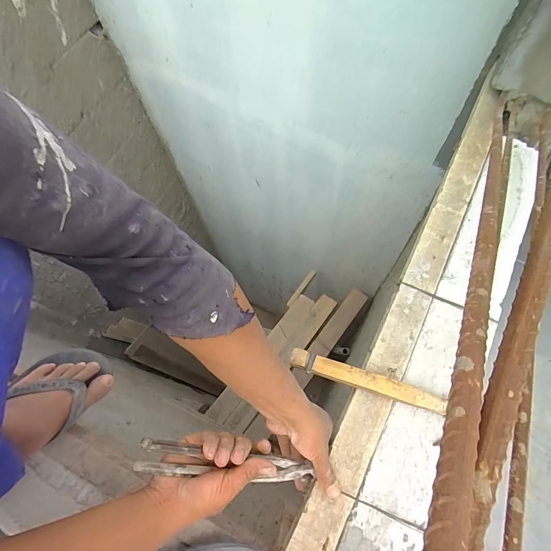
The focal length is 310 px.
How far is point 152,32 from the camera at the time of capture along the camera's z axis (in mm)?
1143

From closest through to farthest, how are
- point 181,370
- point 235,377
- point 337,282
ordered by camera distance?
point 235,377 < point 337,282 < point 181,370

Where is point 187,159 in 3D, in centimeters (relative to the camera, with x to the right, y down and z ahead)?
(-44.9, -59.3, 167.0)

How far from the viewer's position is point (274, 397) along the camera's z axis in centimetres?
34.9

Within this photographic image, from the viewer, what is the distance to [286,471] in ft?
1.277

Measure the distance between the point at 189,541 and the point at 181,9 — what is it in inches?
51.78

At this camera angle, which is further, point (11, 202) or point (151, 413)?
point (151, 413)

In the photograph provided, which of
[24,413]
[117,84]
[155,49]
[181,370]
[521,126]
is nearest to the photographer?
[24,413]

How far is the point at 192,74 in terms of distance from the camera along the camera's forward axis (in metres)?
1.197

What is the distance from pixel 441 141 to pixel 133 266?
99.5 cm

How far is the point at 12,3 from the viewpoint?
3.224 feet

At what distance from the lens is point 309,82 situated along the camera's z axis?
1.023 meters

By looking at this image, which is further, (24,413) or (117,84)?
(117,84)

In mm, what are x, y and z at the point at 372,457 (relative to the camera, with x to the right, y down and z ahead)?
(132, 246, 409)

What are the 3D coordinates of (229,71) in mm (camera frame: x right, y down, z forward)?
(-155, -695, 1114)

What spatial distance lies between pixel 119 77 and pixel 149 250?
57.36 inches

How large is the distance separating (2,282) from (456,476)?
0.262 meters

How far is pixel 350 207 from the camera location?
1.347 m

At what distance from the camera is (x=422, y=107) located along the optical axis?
0.891m

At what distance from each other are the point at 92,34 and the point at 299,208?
1.008 m

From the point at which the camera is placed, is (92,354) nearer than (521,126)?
Yes

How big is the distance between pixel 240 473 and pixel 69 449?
0.275m

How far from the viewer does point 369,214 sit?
4.299 feet
